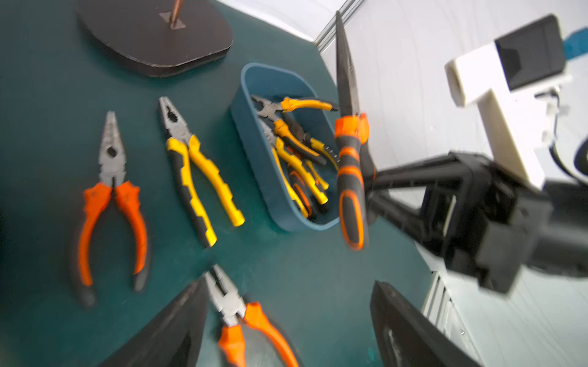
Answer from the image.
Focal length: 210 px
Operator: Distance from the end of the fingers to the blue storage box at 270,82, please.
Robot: 12.6 in
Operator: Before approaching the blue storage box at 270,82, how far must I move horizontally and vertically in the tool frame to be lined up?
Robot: left 1.3 in; up 2.6 in
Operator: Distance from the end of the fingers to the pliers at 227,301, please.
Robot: 5.7 in
